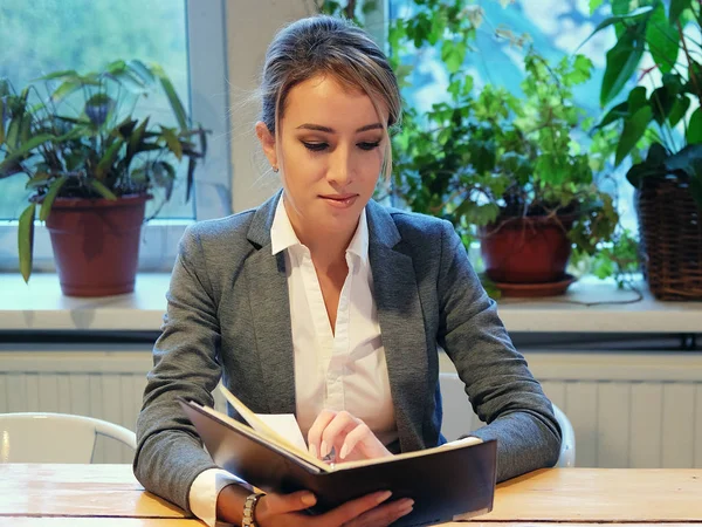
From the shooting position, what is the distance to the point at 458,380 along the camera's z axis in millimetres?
1831

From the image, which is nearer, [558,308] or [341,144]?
[341,144]

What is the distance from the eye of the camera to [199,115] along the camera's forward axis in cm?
254

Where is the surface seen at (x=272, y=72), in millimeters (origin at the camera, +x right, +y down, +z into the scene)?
(-124, -301, 1490)

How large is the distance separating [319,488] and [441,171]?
4.47 ft

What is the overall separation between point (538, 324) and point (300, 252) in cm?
86

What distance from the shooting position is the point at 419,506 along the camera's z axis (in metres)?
1.07

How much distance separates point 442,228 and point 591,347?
0.91m

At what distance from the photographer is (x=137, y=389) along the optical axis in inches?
90.5

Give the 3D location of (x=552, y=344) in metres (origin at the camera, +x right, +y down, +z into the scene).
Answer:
(0.51, 0.20, 2.39)

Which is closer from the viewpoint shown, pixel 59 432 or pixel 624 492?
pixel 624 492

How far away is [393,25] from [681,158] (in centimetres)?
78

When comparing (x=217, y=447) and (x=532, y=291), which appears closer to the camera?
(x=217, y=447)

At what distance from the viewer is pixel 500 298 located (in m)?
2.36

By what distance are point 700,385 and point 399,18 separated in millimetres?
1155

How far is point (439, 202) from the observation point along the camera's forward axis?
2316mm

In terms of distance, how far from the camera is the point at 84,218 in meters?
2.31

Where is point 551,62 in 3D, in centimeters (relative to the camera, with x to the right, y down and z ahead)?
(53, -53, 249)

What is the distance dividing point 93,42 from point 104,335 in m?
0.79

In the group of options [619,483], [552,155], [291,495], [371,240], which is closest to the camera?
[291,495]

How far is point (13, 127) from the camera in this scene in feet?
7.48

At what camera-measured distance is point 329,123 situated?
4.56ft

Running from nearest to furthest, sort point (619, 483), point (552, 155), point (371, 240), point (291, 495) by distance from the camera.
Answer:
1. point (291, 495)
2. point (619, 483)
3. point (371, 240)
4. point (552, 155)
